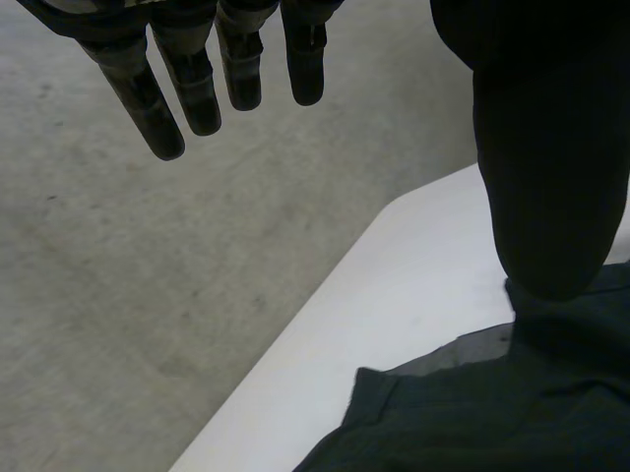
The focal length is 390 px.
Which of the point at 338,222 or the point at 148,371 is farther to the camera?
the point at 338,222

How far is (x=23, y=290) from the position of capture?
0.54 metres

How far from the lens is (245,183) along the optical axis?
0.78 m

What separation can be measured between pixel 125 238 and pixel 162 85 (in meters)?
0.31

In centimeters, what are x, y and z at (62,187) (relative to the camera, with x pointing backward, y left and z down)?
(-59.5, 39.3, -8.1)

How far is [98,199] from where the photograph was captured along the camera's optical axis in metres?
0.62

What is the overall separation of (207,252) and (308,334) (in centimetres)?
23.4

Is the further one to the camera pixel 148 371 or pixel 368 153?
pixel 368 153

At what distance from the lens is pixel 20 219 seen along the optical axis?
1.823 ft

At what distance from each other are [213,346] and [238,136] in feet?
1.37

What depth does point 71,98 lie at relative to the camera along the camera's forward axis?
630 millimetres

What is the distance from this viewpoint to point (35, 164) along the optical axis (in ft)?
1.91

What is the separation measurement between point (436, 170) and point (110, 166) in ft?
2.81

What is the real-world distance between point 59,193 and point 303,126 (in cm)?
51.2

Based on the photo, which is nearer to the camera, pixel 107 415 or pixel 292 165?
pixel 107 415

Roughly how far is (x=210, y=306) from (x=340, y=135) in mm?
523

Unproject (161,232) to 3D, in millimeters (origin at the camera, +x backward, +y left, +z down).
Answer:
(-662, 264, -12)

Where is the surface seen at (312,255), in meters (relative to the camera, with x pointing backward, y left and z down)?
(-0.824, 0.007, 0.034)

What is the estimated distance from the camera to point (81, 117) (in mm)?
632

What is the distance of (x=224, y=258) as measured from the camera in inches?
28.15

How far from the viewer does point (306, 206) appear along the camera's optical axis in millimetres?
843
